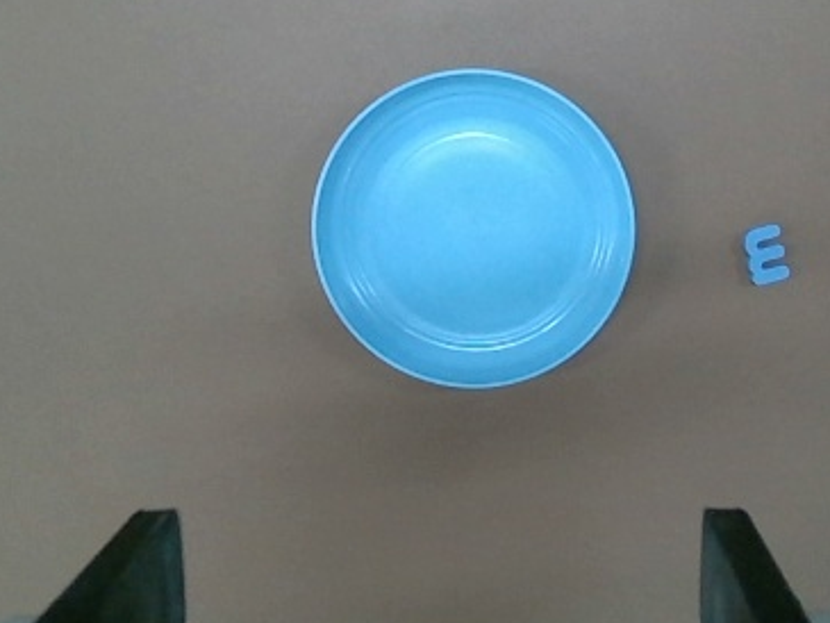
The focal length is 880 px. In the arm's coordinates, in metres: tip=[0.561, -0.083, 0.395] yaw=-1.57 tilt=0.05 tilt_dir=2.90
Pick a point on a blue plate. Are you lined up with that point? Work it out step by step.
Blue plate: pixel (476, 208)
Spot straight below the gripper: (492, 207)
Offset right in the picture ≈ -0.010 m
Offset up in the picture ≈ 0.000 m
Picture right, in the arm's axes = (cos(yaw), sin(yaw)) = (cos(-1.57), sin(-1.57)) = (0.001, -1.000)
Picture up, in the arm's axes = (-sin(yaw), cos(yaw)) = (1.000, 0.001)
Move = offset right · picture right + offset up · picture up = -0.010 · (0.001, -1.000) + 0.000 · (1.000, 0.001) = (0.000, 0.010) m
New position = tip + move = (0.561, -0.083) + (0.000, 0.010) = (0.561, -0.073) m
Length of the move = √(0.000² + 0.010²) = 0.010 m
Lined up (within 0.02 m)? 0.010 < 0.02, so yes
